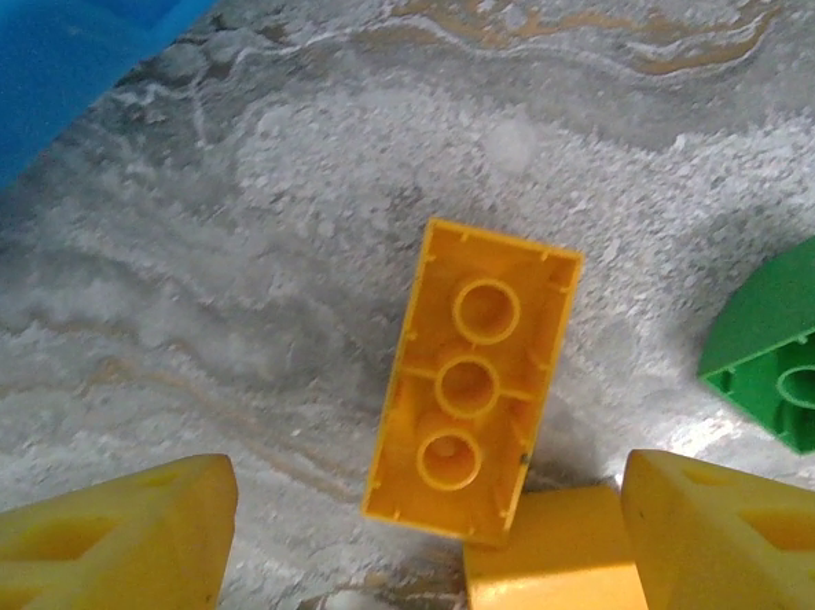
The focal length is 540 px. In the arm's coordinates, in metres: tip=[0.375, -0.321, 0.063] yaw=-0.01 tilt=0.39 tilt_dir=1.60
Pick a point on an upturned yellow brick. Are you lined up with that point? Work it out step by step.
Upturned yellow brick: at (470, 383)
Where the gripper would land: (428, 445)
Offset right in the picture ≈ 0.009 m
Offset up in the picture ≈ 0.012 m
Picture right, in the arm's axes = (cos(yaw), sin(yaw)) = (cos(-0.01), sin(-0.01)) = (1.000, -0.010)
Picture up, in the arm's axes = (-sin(yaw), cos(yaw)) = (0.010, 1.000)
Move = offset right × picture right + offset up × picture up = 0.009 × (1.000, -0.010) + 0.012 × (0.010, 1.000) = (0.009, 0.012) m
New position = tip + move = (0.375, -0.321) + (0.009, 0.012) = (0.384, -0.309) m
Length of the move = √(0.009² + 0.012²) = 0.015 m
Lined up (within 0.02 m)? 0.015 < 0.02, so yes
